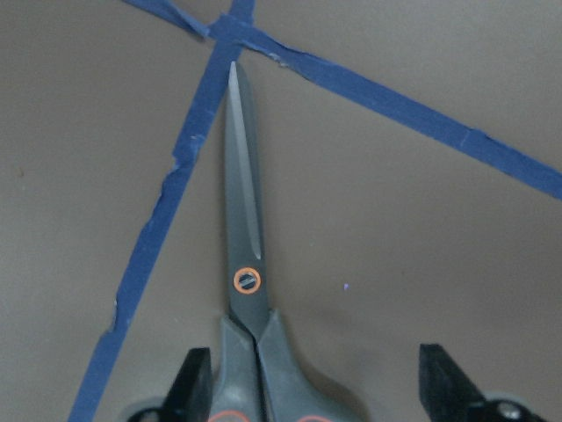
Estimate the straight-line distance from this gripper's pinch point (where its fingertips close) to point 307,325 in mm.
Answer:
16

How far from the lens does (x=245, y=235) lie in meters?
0.16

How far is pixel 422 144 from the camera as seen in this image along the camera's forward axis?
16.2cm

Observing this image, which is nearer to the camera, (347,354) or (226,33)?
(226,33)

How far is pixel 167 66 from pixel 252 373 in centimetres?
12.5

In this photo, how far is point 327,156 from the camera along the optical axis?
0.16 metres

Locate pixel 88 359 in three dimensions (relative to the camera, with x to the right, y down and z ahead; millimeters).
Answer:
(-83, 62, 173)

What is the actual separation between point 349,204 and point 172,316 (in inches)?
3.42

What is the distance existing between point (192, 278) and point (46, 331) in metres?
0.07

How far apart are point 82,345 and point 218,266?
2.66 inches

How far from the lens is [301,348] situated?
0.18 meters

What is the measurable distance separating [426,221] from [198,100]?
103 millimetres

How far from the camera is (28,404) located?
17.6cm

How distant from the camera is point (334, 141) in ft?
0.53

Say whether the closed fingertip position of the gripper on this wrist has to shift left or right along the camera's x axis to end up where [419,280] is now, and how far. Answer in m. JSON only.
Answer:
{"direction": "right", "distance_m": 0.045}

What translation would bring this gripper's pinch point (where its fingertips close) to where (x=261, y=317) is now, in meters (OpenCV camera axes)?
(-0.021, -0.015, 0.004)

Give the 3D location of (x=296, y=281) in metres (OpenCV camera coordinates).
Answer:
(0.006, 0.029, 0.170)

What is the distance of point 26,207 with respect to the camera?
162mm

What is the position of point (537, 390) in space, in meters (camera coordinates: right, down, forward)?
(0.114, 0.080, 0.181)

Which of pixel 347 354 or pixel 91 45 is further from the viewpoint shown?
pixel 347 354

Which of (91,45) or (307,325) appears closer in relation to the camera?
(91,45)

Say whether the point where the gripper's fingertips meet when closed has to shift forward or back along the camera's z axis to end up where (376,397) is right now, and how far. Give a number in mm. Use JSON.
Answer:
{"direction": "forward", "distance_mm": 20}

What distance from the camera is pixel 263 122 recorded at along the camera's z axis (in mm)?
159

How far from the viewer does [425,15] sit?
15.4 centimetres

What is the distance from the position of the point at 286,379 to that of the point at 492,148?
125 mm
